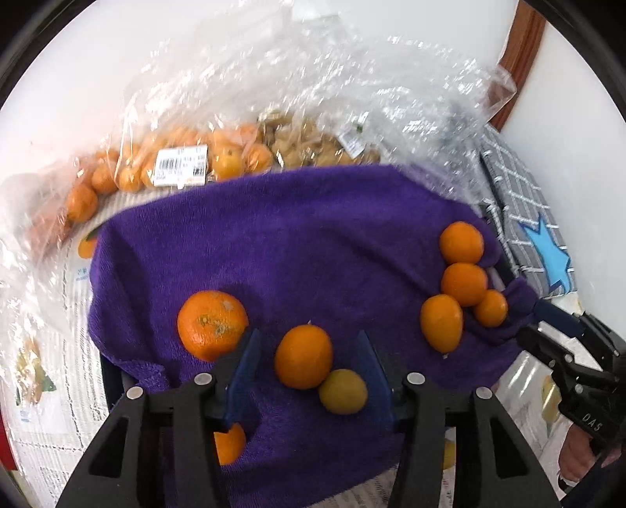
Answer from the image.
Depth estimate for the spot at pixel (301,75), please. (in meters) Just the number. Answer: 0.195
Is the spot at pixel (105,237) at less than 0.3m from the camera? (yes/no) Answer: Yes.
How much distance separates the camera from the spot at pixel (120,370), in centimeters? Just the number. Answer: 9.9
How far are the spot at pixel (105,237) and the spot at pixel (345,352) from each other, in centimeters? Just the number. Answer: 18.7
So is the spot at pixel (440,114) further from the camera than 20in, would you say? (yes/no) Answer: No.
